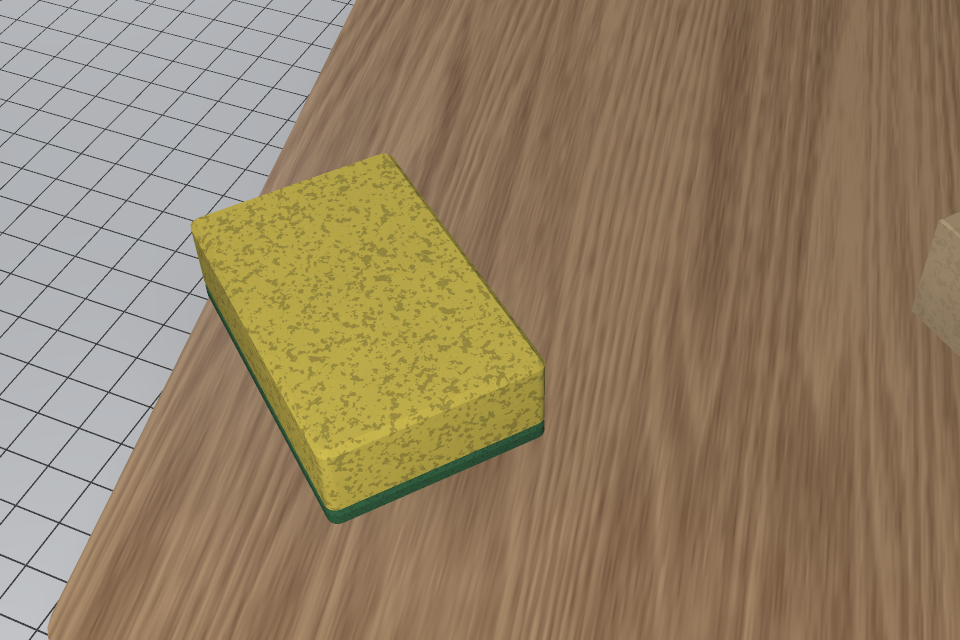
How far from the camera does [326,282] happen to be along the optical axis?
420mm

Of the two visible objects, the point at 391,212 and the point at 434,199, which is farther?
the point at 434,199

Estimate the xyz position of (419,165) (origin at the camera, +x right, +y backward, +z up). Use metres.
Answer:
(-0.023, -0.511, 0.059)

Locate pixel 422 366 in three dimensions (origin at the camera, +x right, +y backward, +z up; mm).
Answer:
(-17, -395, -14)

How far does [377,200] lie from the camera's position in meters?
0.45

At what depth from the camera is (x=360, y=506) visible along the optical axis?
1.303 feet

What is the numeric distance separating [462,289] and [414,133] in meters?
0.13

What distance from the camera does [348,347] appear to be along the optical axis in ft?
1.31

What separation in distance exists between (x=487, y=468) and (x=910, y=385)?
0.14 metres

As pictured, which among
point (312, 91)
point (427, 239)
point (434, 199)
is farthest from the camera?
point (312, 91)

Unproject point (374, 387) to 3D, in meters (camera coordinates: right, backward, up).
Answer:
(-0.031, -0.390, -0.020)

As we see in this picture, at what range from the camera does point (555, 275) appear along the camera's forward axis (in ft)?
1.54

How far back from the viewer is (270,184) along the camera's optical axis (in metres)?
0.51

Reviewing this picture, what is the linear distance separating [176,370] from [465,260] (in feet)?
0.34

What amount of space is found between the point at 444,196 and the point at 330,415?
0.460 ft

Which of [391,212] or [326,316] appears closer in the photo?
[326,316]

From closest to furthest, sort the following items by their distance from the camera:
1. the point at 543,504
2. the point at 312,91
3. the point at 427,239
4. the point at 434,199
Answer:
1. the point at 543,504
2. the point at 427,239
3. the point at 434,199
4. the point at 312,91

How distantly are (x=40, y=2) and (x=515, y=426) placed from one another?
33.4cm

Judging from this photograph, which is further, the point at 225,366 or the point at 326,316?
the point at 225,366

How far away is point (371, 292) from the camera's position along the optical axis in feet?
1.37

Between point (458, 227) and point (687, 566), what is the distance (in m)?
0.16

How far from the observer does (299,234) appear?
0.44 m

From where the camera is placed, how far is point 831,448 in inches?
16.27
